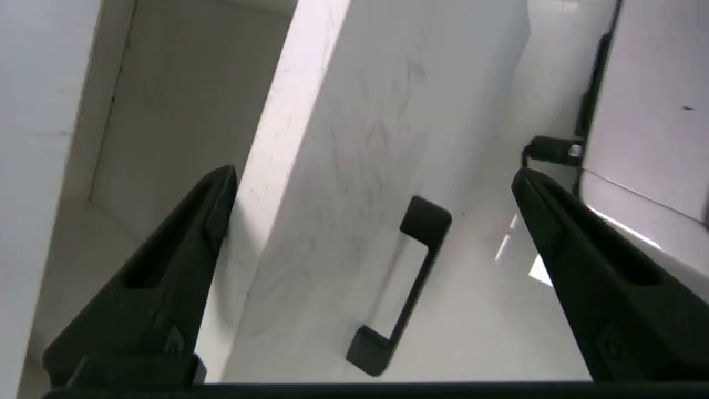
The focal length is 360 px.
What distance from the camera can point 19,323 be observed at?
16.2 centimetres

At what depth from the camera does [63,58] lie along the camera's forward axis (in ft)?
0.461

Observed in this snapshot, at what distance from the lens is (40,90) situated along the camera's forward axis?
0.138 meters

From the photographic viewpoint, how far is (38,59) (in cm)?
13.7

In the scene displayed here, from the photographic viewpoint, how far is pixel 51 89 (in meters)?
0.141

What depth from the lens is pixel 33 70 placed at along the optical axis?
137mm

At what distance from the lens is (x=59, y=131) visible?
14.5 cm

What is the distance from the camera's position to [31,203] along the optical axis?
0.490 ft

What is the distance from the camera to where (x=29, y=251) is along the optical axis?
0.155 meters
